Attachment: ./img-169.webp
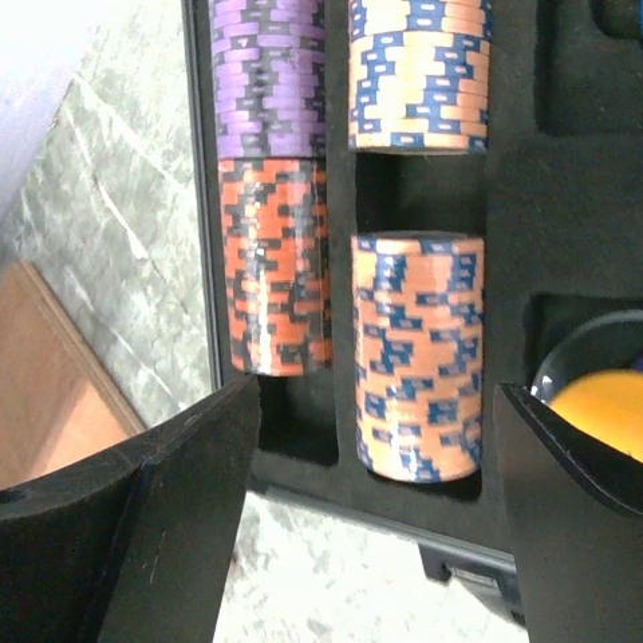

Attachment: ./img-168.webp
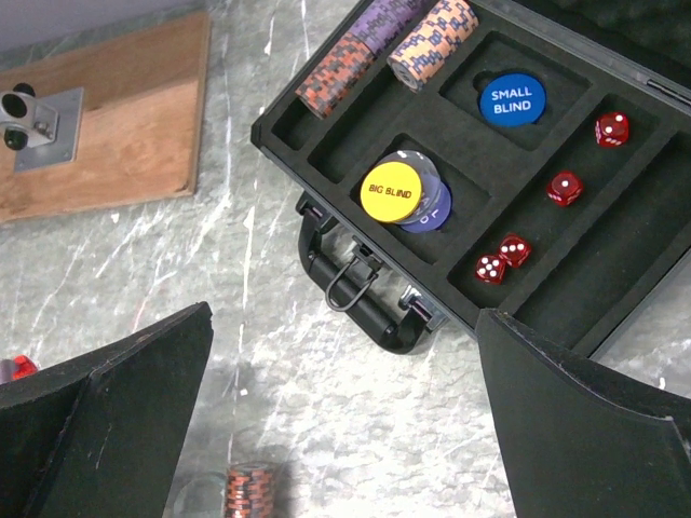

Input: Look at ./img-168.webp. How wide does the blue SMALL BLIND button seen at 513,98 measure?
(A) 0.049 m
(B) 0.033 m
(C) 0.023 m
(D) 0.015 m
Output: A
